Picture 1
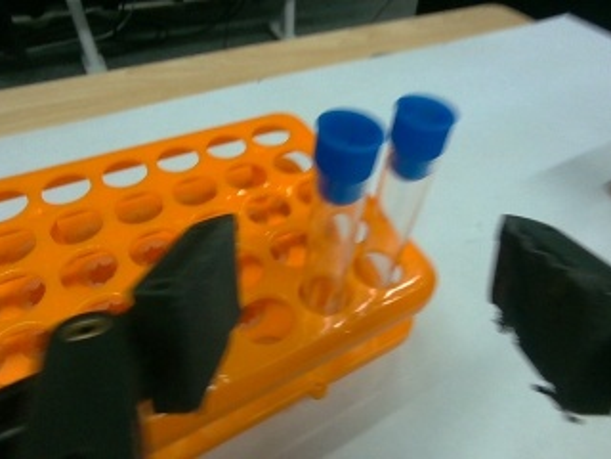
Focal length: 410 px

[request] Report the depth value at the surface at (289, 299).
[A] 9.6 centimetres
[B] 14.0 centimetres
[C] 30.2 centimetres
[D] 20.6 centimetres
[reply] [B] 14.0 centimetres
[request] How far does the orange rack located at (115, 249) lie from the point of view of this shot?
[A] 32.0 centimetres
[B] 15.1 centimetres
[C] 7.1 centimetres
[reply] [B] 15.1 centimetres
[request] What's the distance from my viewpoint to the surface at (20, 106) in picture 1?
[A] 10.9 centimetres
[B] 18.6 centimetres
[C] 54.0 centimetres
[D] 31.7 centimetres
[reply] [D] 31.7 centimetres
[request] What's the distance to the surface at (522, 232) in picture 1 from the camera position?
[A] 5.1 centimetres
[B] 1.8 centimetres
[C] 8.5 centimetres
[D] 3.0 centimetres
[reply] [C] 8.5 centimetres
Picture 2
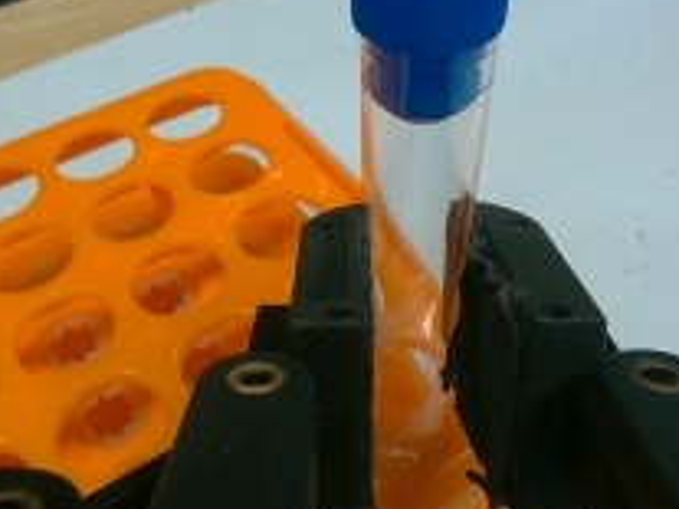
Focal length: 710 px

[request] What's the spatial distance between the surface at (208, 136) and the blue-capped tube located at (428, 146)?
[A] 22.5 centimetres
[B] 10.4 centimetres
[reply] [B] 10.4 centimetres
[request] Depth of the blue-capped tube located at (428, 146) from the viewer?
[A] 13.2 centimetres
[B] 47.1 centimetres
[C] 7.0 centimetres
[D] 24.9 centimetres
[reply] [C] 7.0 centimetres
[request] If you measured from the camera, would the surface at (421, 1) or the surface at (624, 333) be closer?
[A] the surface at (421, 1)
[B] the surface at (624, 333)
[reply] [A] the surface at (421, 1)
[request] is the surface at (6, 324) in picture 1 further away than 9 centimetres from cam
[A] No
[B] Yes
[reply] [B] Yes
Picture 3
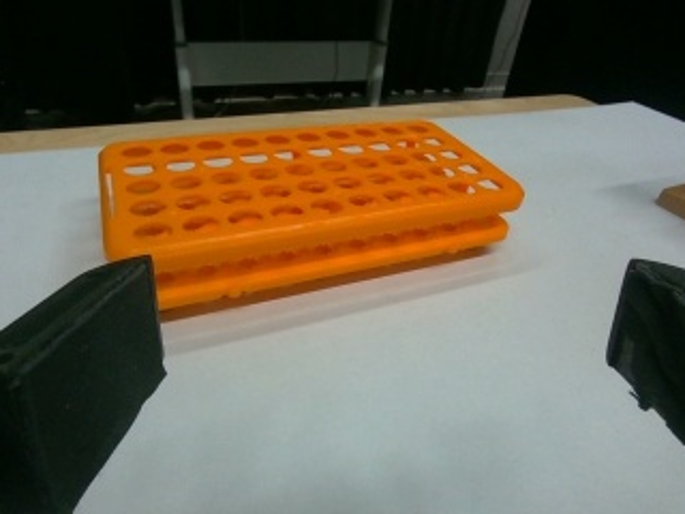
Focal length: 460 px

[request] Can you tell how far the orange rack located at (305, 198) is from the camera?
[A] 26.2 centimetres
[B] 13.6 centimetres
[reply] [A] 26.2 centimetres
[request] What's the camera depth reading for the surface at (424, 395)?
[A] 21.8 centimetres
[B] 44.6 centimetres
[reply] [A] 21.8 centimetres
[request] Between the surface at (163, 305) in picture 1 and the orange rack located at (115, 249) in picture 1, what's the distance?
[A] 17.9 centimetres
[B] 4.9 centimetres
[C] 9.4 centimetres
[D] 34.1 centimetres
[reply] [C] 9.4 centimetres
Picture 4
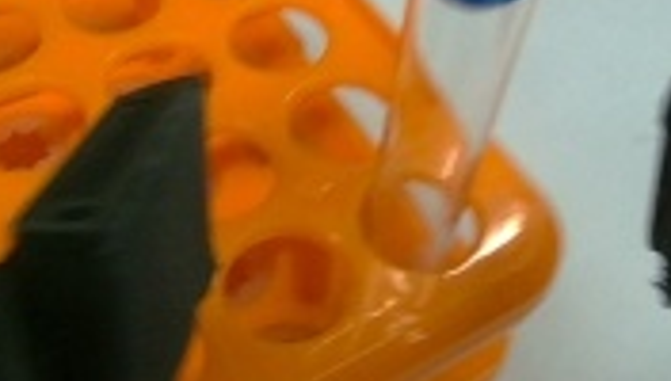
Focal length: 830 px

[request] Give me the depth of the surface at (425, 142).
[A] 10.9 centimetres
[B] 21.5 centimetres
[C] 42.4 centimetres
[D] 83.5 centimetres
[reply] [A] 10.9 centimetres
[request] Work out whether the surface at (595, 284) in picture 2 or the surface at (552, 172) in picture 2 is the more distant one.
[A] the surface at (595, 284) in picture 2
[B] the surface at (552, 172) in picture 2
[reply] [B] the surface at (552, 172) in picture 2
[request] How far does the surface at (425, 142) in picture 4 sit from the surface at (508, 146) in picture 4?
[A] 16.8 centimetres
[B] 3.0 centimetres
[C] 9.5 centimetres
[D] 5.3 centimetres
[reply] [C] 9.5 centimetres
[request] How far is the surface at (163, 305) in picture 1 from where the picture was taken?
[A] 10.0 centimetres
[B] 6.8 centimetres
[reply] [B] 6.8 centimetres
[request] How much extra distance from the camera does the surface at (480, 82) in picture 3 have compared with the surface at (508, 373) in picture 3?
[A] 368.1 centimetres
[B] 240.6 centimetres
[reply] [B] 240.6 centimetres
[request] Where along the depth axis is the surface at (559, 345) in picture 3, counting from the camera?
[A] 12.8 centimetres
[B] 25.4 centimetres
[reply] [B] 25.4 centimetres
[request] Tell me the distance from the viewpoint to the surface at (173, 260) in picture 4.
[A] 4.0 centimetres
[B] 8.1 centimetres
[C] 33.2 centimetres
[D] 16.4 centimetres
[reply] [B] 8.1 centimetres
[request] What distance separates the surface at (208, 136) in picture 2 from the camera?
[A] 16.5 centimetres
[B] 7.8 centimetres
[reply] [A] 16.5 centimetres
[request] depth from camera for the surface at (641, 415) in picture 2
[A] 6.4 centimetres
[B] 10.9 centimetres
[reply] [A] 6.4 centimetres
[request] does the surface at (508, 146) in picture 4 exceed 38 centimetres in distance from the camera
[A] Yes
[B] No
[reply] [B] No
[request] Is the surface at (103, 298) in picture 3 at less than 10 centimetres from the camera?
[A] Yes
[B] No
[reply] [A] Yes
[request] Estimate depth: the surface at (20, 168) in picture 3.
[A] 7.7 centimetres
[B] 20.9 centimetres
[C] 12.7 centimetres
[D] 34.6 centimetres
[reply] [D] 34.6 centimetres
